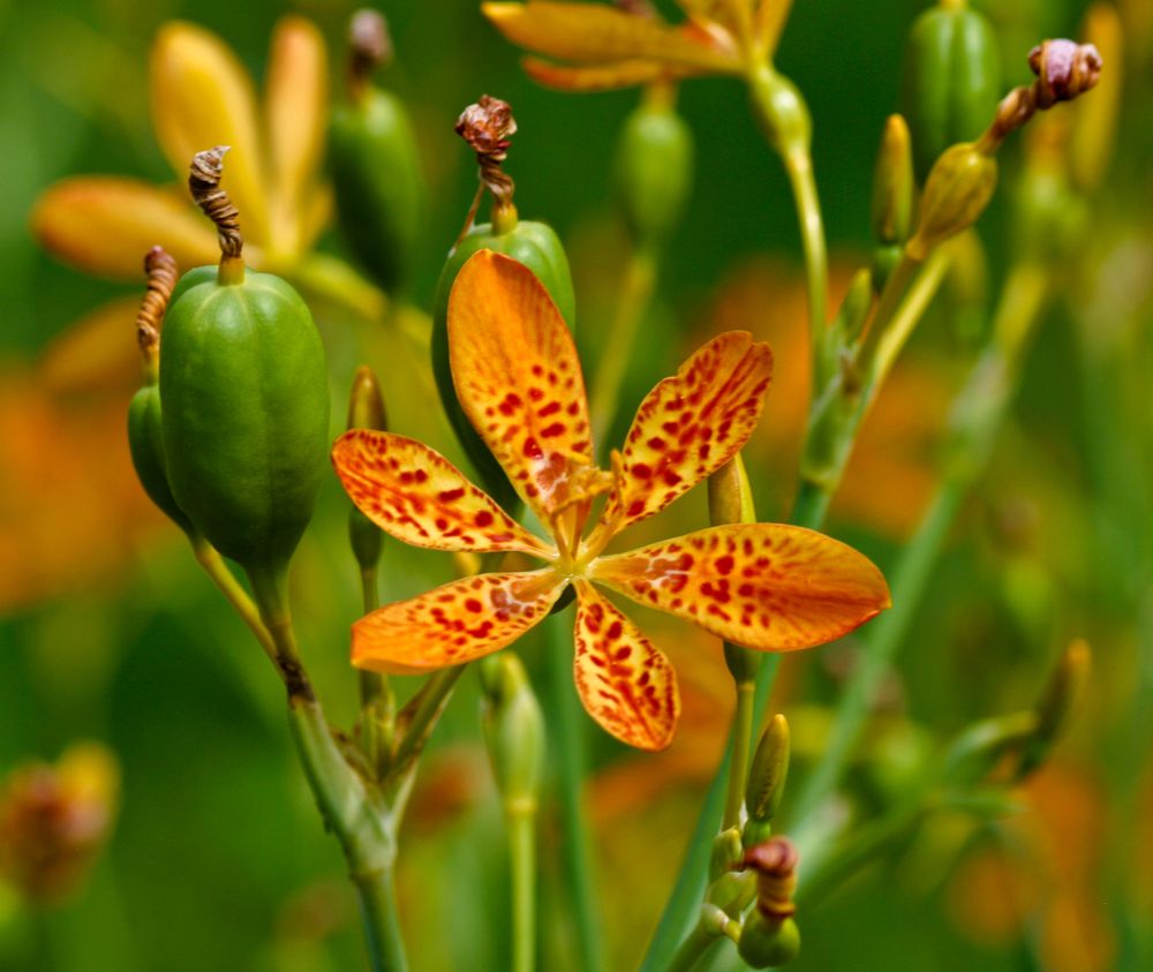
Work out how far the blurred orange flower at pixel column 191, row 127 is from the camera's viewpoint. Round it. Roughly 30 centimetres.
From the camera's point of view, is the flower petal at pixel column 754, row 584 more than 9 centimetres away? Yep
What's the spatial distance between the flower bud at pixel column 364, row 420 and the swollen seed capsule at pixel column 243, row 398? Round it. Close to 2 centimetres.
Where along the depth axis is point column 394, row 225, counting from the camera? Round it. 28 centimetres.
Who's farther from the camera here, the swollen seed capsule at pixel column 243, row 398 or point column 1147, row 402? The farther one is point column 1147, row 402.
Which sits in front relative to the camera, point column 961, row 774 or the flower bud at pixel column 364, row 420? It's the flower bud at pixel column 364, row 420.
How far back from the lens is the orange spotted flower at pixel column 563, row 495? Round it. It's about 23 centimetres away.
